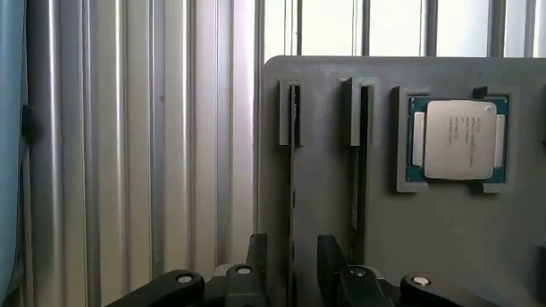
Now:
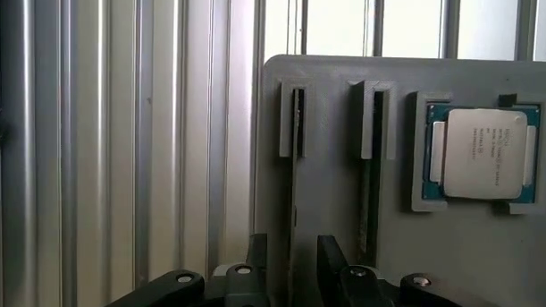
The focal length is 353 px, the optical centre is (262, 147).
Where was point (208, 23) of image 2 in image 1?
[213, 29]
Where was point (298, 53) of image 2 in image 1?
[294, 54]
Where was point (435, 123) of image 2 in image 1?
[416, 113]
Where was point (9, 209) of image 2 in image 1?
[38, 199]
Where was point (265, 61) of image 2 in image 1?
[265, 62]
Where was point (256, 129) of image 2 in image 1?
[258, 122]
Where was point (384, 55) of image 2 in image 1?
[371, 54]
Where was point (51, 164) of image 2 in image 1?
[75, 157]
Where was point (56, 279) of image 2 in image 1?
[82, 260]
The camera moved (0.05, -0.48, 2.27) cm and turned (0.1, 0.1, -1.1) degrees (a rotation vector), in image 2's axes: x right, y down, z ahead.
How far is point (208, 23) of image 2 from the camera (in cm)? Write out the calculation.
Same point in image 1: (213, 29)
Lens distortion: small
Without the rotation = (213, 29) rotated by (-0.1, -0.1, 1.1) degrees = (215, 29)
Parallax in x = 215 - 208 = 7 px, too small to triangulate
Depth by eye ≈ 18.5 cm
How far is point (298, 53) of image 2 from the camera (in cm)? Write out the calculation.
Same point in image 1: (294, 54)
Lens distortion: small
Without the rotation = (294, 54) rotated by (-0.1, -0.1, 1.1) degrees = (295, 55)
Parallax in x = 295 - 298 = -3 px, too small to triangulate
Depth by eye ≈ 18.6 cm
